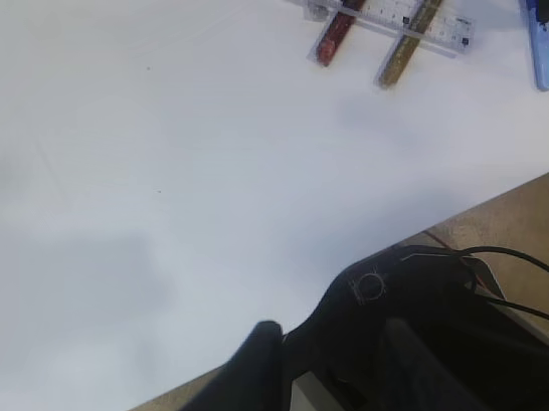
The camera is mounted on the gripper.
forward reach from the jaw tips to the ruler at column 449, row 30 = 319 millimeters
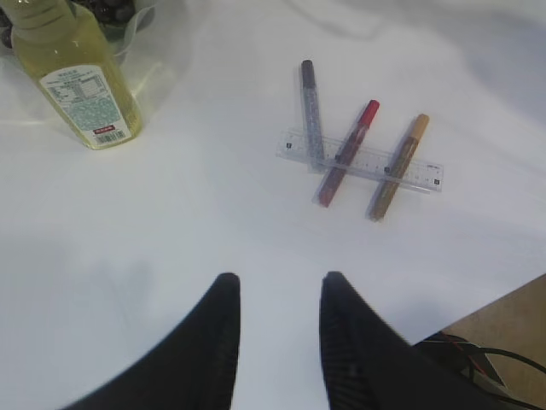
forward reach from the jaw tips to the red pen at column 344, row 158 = 307 millimeters
